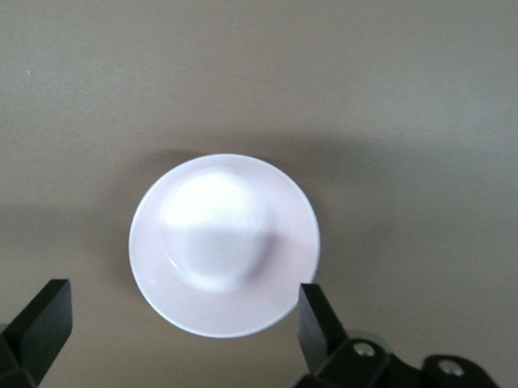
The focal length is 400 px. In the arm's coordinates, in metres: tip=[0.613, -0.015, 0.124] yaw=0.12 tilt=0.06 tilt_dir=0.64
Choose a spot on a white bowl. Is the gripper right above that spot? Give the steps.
White bowl: pixel (225, 236)
Spot straight below the gripper: (187, 234)
Gap right in the picture ≈ 0.028 m
Gap up in the picture ≈ -0.003 m
Picture right, in the arm's axes = (cos(yaw), sin(yaw)) = (cos(0.12), sin(0.12)) = (0.993, 0.120)
Picture up, in the arm's axes = (-sin(yaw), cos(yaw)) = (-0.120, 0.993)
Move = gap right × picture right + gap up × picture up = 0.028 × (0.993, 0.120) + (-0.003) × (-0.120, 0.993) = (0.028, 0.000) m
Target = tip + move = (0.613, -0.015) + (0.028, 0.000) = (0.641, -0.015) m
Length of the move = √(0.028² + 0.000²) = 0.028 m
Lined up (within 0.02 m)? 0.028 ≥ 0.02, so no
